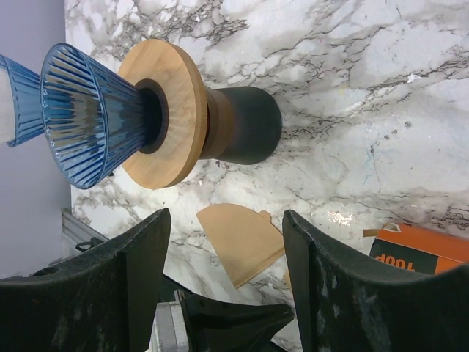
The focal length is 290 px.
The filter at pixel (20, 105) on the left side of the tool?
yes
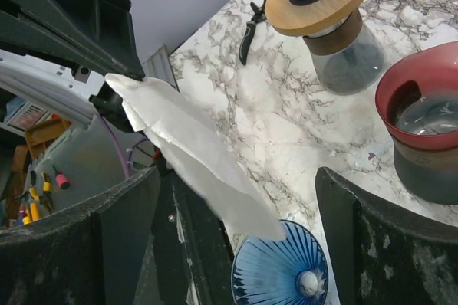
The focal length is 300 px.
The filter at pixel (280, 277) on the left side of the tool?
no
